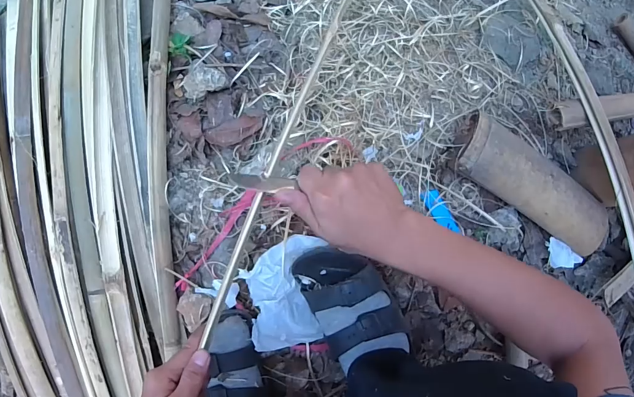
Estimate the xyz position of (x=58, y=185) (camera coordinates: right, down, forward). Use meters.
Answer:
(-0.339, -0.029, 0.418)

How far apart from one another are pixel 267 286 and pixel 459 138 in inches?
13.63

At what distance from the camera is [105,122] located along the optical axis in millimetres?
459

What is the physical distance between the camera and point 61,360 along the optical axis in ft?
1.351

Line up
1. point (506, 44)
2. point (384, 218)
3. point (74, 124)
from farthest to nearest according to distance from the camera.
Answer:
point (506, 44) > point (74, 124) > point (384, 218)

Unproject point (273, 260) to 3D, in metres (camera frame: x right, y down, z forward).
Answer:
(-0.055, 0.079, 0.475)

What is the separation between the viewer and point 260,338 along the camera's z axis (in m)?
0.460

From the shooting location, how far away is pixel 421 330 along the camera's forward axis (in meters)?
0.509

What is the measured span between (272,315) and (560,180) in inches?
17.19

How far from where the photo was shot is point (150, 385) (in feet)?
0.943

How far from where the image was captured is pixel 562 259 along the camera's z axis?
19.56 inches

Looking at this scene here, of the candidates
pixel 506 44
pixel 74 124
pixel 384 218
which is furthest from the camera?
pixel 506 44

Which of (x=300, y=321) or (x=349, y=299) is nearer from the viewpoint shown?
(x=349, y=299)

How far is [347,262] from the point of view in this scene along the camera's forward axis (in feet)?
1.611

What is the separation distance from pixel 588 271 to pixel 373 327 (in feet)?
1.312

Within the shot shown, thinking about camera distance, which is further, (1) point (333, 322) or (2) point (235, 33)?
(2) point (235, 33)

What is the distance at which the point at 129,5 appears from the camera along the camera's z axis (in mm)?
469

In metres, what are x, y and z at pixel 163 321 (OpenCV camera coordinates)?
(-0.211, 0.168, 0.471)

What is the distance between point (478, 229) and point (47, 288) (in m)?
0.621

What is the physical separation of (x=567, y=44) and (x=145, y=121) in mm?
611

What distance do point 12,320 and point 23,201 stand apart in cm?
17.8

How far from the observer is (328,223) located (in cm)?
35.8
